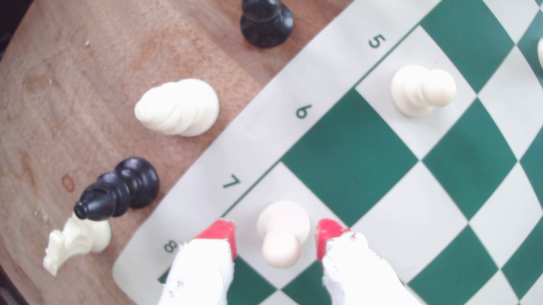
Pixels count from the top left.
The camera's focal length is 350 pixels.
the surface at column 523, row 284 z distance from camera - 0.129 meters
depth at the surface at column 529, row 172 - 0.120 meters
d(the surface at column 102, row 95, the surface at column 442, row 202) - 0.142 meters
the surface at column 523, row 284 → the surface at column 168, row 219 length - 0.178 meters
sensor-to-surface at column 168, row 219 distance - 0.127 meters
